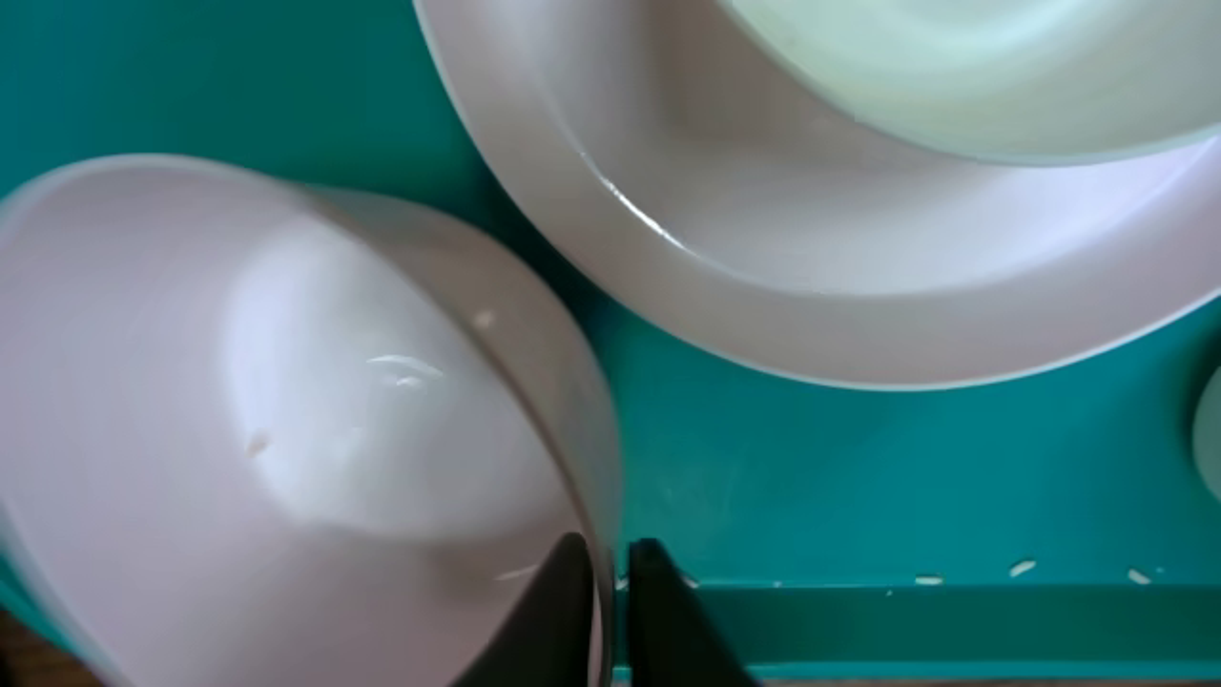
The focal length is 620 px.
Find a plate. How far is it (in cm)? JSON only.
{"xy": [867, 264], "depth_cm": 13.2}
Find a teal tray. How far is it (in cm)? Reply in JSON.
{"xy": [815, 489], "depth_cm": 15.5}
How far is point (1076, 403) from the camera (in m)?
0.14
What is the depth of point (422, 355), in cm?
13.1
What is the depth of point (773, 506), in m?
0.16
